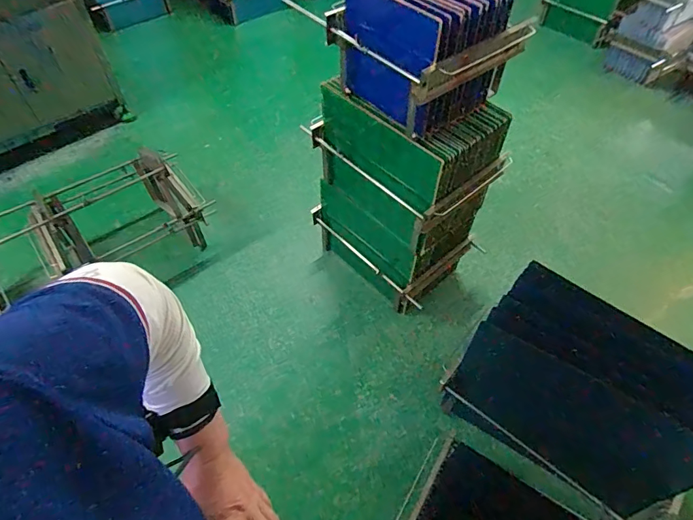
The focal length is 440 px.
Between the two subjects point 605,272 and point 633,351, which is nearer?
point 633,351

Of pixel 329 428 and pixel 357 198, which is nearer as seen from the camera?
pixel 329 428

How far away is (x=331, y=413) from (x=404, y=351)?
40.9 centimetres

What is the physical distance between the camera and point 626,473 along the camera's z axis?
1.249 metres

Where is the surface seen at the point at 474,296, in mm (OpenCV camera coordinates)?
(565, 163, 1938)

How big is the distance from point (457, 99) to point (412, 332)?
98.9 centimetres

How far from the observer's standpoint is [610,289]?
2.046 metres

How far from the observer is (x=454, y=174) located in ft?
4.250

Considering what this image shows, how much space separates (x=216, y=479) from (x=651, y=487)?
4.125ft

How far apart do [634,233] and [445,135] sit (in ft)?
5.462

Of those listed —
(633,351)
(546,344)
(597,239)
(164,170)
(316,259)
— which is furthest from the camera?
(597,239)

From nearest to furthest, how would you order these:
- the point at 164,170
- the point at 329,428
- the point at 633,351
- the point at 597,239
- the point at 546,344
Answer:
1. the point at 633,351
2. the point at 546,344
3. the point at 329,428
4. the point at 164,170
5. the point at 597,239

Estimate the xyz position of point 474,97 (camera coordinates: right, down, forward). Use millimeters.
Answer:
(368, -467, 1261)

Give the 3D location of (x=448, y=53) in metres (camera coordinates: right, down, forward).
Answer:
(0.241, -0.491, 1.040)

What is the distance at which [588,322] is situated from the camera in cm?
134.9

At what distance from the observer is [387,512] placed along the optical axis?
4.600 feet

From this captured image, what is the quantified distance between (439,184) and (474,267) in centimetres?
80.5

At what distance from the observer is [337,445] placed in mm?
1543

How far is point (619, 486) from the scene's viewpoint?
125.9 centimetres

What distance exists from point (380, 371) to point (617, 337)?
0.815 metres

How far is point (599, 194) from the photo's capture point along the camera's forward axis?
8.101 ft

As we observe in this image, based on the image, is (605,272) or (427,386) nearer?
(427,386)

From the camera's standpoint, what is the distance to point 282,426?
158.7 cm
